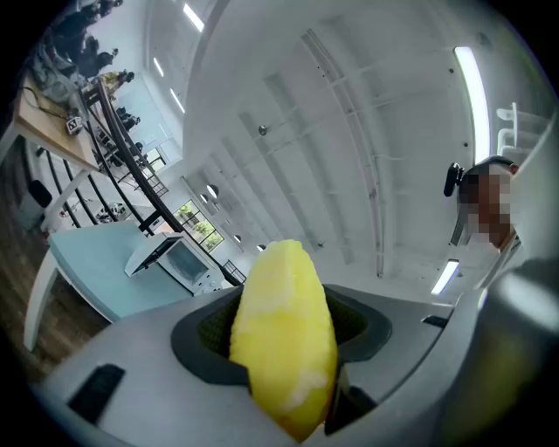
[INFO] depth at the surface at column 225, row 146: 4.10 meters
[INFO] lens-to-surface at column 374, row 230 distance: 2.58 meters
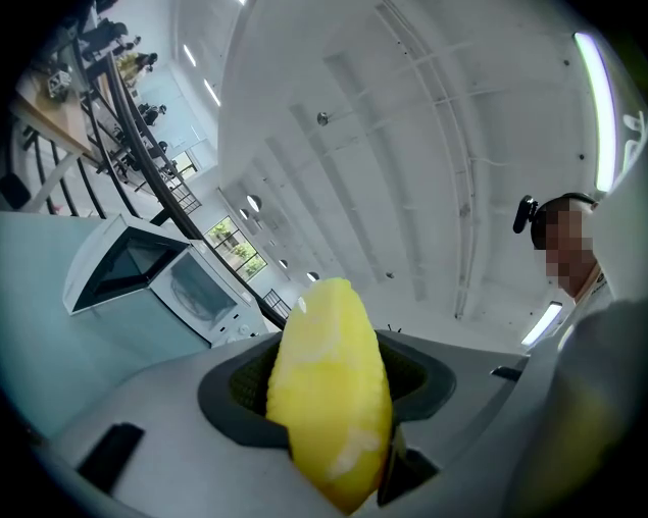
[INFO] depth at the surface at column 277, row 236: 7.33 meters
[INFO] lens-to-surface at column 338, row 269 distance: 6.17 meters
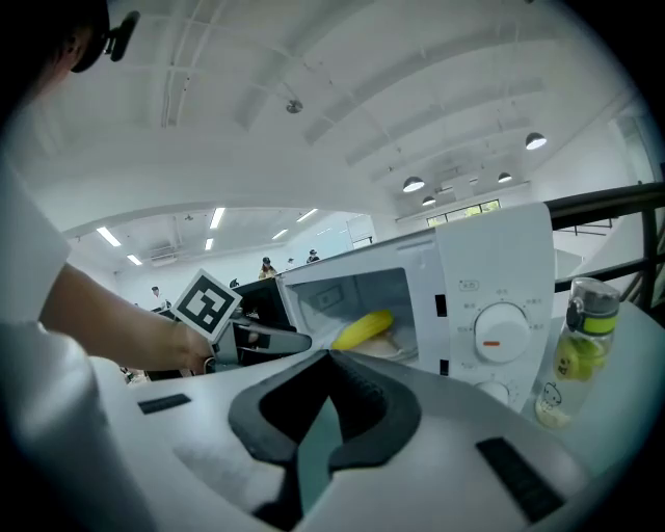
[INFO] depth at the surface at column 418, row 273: 0.14 meters
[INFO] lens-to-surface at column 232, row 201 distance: 1.76 meters
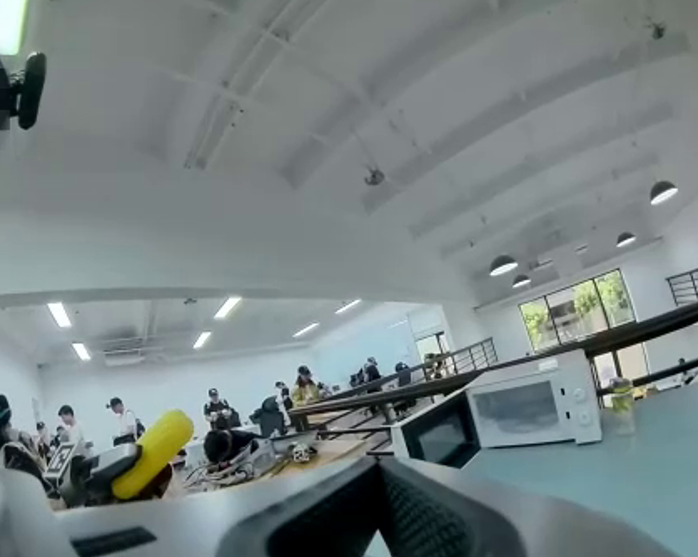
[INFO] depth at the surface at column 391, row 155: 3.35 meters
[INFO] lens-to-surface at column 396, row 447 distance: 0.55 meters
